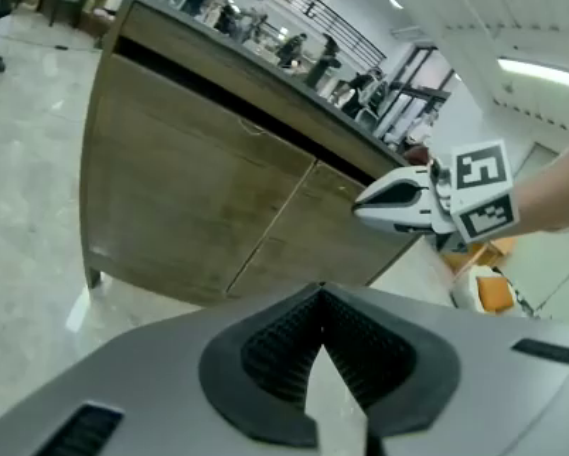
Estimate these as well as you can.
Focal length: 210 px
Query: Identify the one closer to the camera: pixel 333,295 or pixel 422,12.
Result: pixel 333,295
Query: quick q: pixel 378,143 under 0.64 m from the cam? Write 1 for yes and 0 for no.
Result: 1
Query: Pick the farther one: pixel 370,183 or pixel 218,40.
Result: pixel 370,183
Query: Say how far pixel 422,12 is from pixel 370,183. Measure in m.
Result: 3.580 m
